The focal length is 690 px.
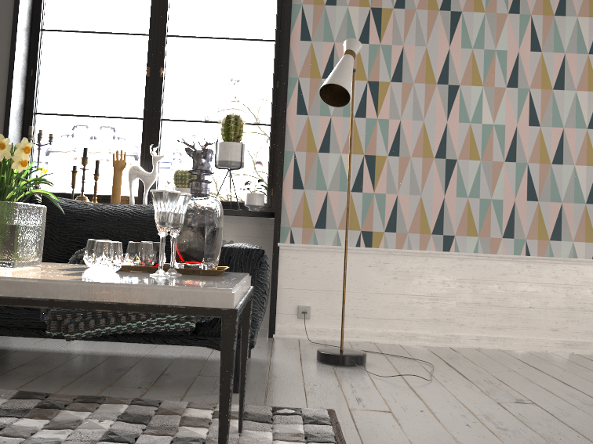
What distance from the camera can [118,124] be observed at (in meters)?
35.4

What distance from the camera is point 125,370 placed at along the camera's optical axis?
3.14m

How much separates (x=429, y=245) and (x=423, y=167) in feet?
1.66

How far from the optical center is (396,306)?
14.7ft

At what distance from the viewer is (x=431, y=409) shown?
273 cm

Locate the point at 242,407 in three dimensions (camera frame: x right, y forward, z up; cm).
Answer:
(-17, 220, -58)

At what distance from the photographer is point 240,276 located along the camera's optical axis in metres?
2.04

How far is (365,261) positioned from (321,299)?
1.22ft

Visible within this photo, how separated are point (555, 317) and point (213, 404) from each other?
2745 mm

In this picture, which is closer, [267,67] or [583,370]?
[583,370]

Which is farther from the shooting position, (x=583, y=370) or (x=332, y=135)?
(x=332, y=135)

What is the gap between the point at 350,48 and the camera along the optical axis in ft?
11.9

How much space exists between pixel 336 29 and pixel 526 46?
124cm

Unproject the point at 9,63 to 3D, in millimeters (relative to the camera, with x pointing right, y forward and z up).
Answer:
(-1884, 4445, 1037)

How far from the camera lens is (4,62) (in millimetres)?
4467

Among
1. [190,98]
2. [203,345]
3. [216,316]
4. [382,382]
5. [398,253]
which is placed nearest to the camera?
[216,316]

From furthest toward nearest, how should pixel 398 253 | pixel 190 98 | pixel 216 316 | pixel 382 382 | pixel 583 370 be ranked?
pixel 190 98 → pixel 398 253 → pixel 583 370 → pixel 382 382 → pixel 216 316

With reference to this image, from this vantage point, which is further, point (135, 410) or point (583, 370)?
point (583, 370)

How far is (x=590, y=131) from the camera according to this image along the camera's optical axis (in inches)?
178

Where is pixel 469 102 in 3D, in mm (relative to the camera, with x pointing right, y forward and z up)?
(1124, 4509, 776)

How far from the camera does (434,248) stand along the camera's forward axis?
4482 mm

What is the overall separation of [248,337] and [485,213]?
271 cm

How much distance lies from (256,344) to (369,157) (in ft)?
4.57
